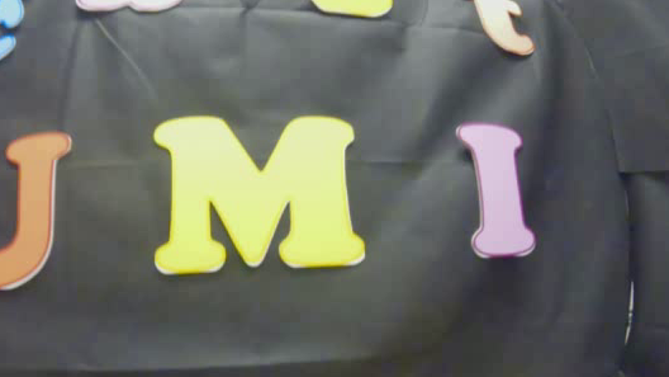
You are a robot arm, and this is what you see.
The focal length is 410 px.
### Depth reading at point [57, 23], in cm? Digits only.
64.6

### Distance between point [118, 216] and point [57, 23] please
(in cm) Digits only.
53.4

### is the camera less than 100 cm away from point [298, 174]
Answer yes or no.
yes

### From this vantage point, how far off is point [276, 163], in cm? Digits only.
68.6

